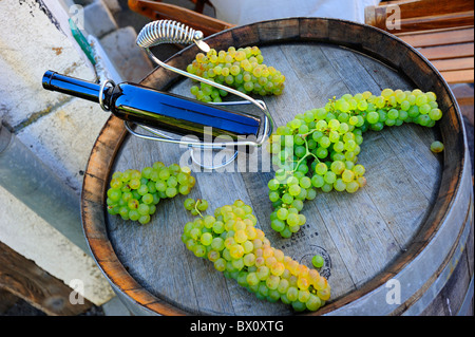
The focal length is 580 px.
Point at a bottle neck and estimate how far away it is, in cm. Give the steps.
Position in the image: (71, 86)
Edge pixels: (43, 78), (98, 94)
Size in pixels = √((98 − 43)² + (94 − 78)²) = 57 px
True size ≈ 7.6 cm
Distance = focal length × true size / size in pixels = 580 × 7.6 / 57 = 77.3 cm
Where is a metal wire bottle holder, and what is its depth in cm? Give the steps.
Position in the image: (192, 37)
Edge pixels: (146, 26), (236, 155)
Size in pixels = √((236 − 146)² + (155 − 26)²) = 157 px
True size ≈ 21.5 cm
Distance = focal length × true size / size in pixels = 580 × 21.5 / 157 = 79.4 cm
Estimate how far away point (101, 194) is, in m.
0.893
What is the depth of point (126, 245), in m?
0.847
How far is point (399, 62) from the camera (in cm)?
89.4
